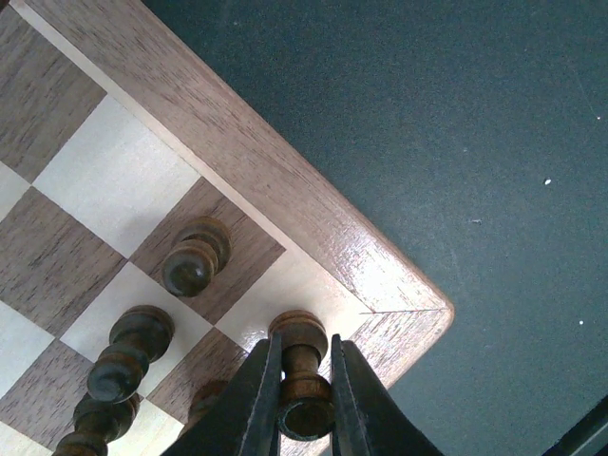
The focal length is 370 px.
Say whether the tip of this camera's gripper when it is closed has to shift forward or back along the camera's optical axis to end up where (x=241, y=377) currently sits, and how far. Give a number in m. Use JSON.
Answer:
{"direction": "back", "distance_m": 0.026}

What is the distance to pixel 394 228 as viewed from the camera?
13.3 cm

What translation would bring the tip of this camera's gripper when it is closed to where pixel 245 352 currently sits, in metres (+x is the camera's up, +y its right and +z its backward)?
(-0.003, -0.018, -0.014)

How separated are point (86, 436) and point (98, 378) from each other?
2.3cm

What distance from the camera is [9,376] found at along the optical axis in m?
0.103

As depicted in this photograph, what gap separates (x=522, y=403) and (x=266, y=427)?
0.444 ft

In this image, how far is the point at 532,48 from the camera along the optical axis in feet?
0.410

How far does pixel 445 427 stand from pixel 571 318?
0.068 meters

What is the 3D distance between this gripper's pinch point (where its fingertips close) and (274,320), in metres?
0.017

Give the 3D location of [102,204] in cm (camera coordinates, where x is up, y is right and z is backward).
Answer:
(0.7, -5.3, -9.6)

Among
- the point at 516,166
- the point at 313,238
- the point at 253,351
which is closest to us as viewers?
the point at 253,351

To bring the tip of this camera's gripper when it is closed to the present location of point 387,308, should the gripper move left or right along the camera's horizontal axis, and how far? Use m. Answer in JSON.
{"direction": "right", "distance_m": 0.024}

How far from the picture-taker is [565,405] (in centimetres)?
15.7

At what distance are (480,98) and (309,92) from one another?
0.193ft

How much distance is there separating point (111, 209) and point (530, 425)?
0.182m

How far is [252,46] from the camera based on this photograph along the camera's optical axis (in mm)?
115

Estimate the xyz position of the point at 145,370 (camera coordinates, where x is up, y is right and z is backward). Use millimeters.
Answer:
(-33, -37, -86)

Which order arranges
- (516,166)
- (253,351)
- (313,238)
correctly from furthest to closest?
(516,166)
(313,238)
(253,351)

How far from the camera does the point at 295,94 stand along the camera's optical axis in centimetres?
11.9

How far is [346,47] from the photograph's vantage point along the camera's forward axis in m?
0.118

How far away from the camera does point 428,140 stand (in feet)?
0.418

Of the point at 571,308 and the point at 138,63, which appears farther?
the point at 571,308

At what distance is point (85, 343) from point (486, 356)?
0.143 meters

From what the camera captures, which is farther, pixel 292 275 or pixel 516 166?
pixel 516 166

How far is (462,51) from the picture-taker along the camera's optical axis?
0.401 feet

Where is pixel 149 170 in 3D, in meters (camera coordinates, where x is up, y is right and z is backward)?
(0.015, -0.040, -0.096)

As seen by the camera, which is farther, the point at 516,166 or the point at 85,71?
the point at 516,166
